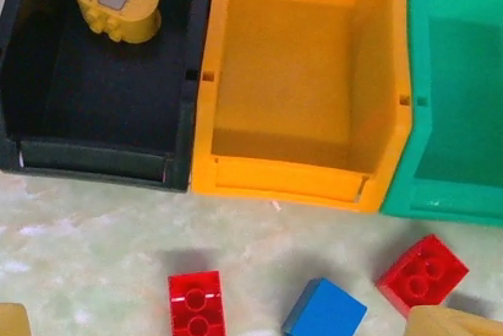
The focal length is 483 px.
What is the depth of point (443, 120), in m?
0.35
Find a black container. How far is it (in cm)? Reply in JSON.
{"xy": [15, 38], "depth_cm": 28.2}
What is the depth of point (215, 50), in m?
0.28
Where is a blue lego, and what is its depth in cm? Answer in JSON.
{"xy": [323, 318], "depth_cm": 28.2}
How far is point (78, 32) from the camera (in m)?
0.36
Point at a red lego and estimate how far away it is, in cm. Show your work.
Pixel: (196, 329)
Opposite edges: (172, 332), (225, 327)
Size in pixels = sqrt((225 - 172)^2 + (332 - 327)^2) = 53 px
True size ≈ 3.2 cm
Distance = focal length * true size / size in pixels = 483 * 3.2 / 53 = 29.2 cm
